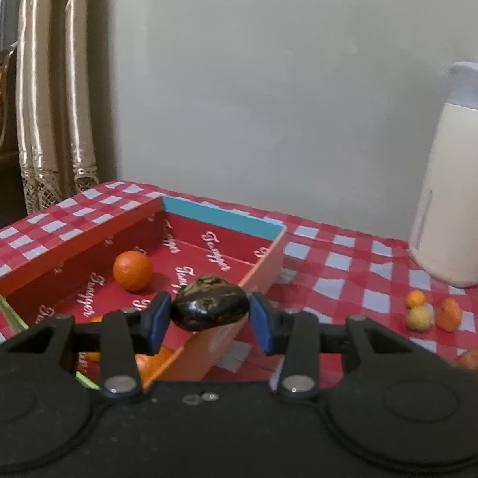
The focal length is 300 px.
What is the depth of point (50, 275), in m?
0.256
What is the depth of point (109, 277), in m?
0.314
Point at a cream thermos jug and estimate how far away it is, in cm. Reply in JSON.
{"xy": [446, 244], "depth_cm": 27.4}
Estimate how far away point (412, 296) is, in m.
0.254
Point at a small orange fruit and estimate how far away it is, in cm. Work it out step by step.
Pixel: (131, 268)
Opposite edges: (124, 289), (139, 252)
Apparent size = sqrt((139 - 124)^2 + (289 - 252)^2) = 40 px
Real size: about 3.9 cm
Depth = focal length * real size / apparent size = 300 * 3.9 / 40 = 29.2 cm
